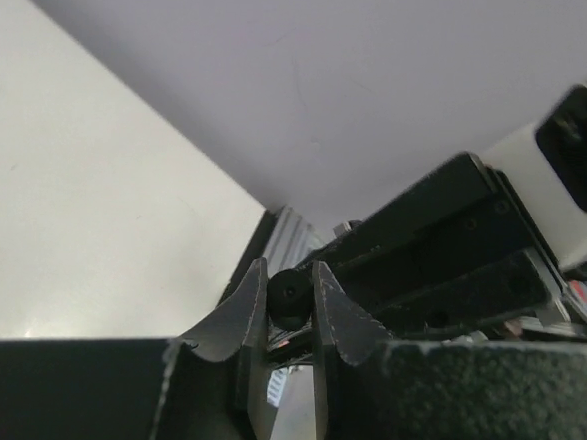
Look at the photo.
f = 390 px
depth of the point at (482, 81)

24.5 inches.

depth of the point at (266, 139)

31.1 inches.

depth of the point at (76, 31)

29.0 inches.

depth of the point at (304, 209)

34.5 inches.

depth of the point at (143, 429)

1.2 inches.

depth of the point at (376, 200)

32.2 inches.

